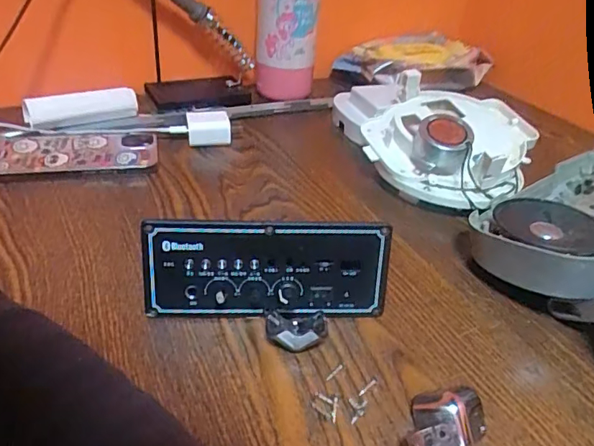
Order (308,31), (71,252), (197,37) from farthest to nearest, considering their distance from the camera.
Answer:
(197,37) → (308,31) → (71,252)

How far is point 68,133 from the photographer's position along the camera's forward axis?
19.82 inches

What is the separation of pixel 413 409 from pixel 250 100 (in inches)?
16.15

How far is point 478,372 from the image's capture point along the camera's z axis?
30.0 cm

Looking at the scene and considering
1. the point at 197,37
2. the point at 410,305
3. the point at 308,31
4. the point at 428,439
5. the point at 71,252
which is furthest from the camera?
the point at 197,37

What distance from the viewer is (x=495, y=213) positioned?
364mm

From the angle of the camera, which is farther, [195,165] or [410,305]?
[195,165]

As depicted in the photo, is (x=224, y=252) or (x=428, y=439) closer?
(x=428, y=439)

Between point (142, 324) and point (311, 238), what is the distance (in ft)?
0.389

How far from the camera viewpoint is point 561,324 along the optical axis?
335mm

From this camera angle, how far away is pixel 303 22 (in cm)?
51.1

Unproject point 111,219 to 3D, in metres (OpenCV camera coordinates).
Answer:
(-0.154, -0.003, 0.419)

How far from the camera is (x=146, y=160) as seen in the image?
47.1 cm

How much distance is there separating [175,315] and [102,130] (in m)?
0.270

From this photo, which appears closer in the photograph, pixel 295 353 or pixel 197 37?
pixel 295 353

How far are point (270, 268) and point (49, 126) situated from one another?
0.327 metres

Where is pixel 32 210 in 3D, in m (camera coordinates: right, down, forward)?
(-0.223, -0.011, 0.425)

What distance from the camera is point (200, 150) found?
50.1 centimetres

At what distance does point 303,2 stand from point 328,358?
13.82 inches

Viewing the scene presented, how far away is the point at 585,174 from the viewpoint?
47.3 cm

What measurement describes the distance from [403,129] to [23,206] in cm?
33.4

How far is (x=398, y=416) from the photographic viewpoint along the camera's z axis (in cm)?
27.2

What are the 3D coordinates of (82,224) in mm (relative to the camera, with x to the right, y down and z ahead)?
(-175, 1, 413)
